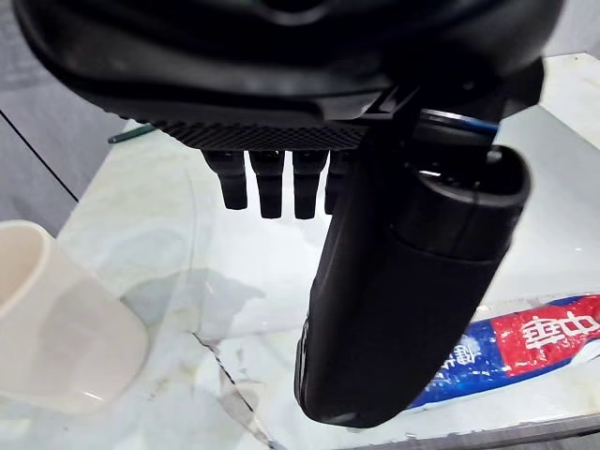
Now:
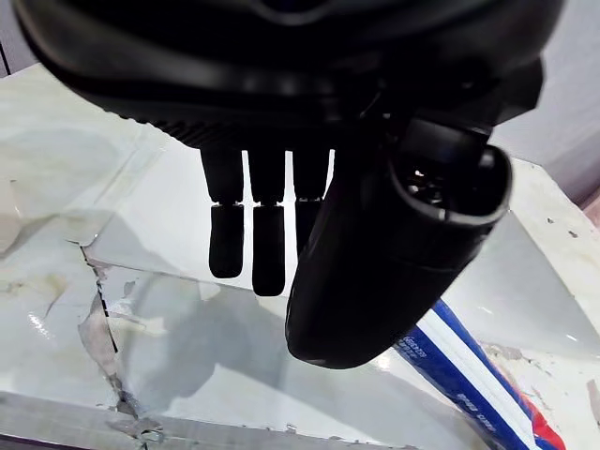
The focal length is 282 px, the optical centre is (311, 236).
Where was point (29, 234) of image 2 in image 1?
[154, 336]
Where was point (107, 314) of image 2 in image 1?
[233, 382]
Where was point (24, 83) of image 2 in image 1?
[92, 207]
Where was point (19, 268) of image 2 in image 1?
[159, 367]
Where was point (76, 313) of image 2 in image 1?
[212, 389]
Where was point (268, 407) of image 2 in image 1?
[385, 424]
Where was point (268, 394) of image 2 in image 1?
hidden
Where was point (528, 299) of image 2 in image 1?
out of view
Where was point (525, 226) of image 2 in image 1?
[588, 141]
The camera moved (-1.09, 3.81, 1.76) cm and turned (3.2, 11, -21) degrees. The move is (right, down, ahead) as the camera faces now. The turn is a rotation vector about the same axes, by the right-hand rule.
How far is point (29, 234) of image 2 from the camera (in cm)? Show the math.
Same point in image 1: (154, 336)
Lens distortion: small
Without the rotation = (154, 336) rotated by (-3.2, -11, 21) degrees = (36, 285)
Shift in y = 285 - 234 = 51 px
Pixels from centre = 285 - 236 = 49 px
Depth = (focal length * move down - pixels from centre * move ahead) / shift = (282 * 3.81 - 49 * 1.76) / 51 = (1074.42 - 86.24) / 51 = 988.18 / 51 = 19.4 cm
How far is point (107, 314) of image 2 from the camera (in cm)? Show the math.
Same point in image 1: (233, 382)
Lens distortion: small
Without the rotation = (233, 382) rotated by (-3.2, -11, 21) degrees = (110, 364)
Shift in y = 364 - 314 = 50 px
Pixels from centre = 364 - 236 = 128 px
Depth = (focal length * move down - pixels from centre * move ahead) / shift = (282 * 3.81 - 128 * 1.76) / 50 = (1074.42 - 225.28) / 50 = 849.14 / 50 = 17.0 cm
